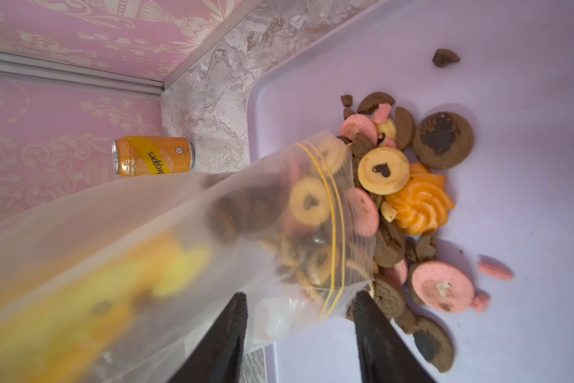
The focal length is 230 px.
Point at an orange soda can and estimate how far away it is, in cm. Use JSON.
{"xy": [154, 155], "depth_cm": 38.2}
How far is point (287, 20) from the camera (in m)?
0.23
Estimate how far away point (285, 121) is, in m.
0.24
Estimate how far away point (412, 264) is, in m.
0.15
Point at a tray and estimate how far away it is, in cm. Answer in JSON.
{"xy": [536, 134], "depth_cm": 10.8}
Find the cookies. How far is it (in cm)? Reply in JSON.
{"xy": [412, 186], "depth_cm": 13.6}
